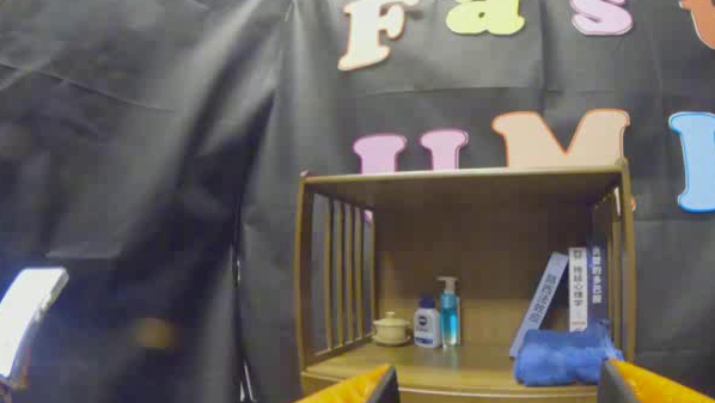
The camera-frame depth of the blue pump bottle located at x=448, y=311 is 82.3 cm.
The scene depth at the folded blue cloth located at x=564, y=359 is 47.0 cm.
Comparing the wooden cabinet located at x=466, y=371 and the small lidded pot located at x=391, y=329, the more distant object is the small lidded pot.
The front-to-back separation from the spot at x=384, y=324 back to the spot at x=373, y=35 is 34.1 cm.
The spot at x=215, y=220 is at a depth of 102.5 cm.
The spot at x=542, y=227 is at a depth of 84.1 cm.
